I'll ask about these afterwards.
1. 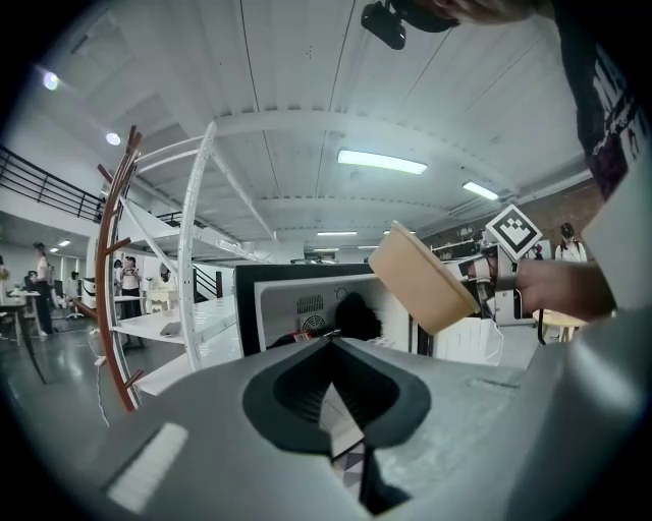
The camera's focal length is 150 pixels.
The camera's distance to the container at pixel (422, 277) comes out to 0.10 metres.
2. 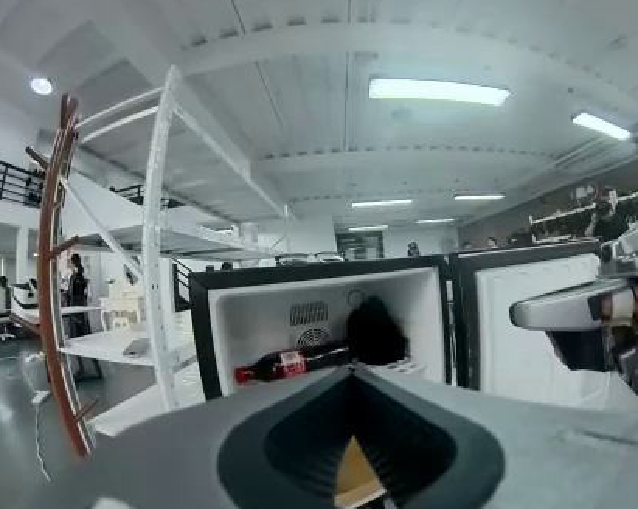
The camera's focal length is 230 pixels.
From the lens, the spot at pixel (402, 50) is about 1.27 metres away.
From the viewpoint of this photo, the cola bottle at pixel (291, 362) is 0.42 metres away.
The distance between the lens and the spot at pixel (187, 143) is 0.94 metres.
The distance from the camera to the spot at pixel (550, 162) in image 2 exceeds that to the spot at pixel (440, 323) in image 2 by 2.44 metres.
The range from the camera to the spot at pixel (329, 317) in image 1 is 0.47 metres.
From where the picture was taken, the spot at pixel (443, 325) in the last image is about 0.39 metres away.
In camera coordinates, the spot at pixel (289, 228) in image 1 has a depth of 4.66 metres.
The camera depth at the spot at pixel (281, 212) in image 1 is 3.64 metres.
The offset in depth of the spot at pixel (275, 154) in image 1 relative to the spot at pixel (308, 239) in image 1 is -2.97 metres.
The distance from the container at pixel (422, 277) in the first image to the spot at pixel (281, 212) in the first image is 3.92 metres.
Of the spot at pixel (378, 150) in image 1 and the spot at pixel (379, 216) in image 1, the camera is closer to the spot at pixel (378, 150) in image 1.
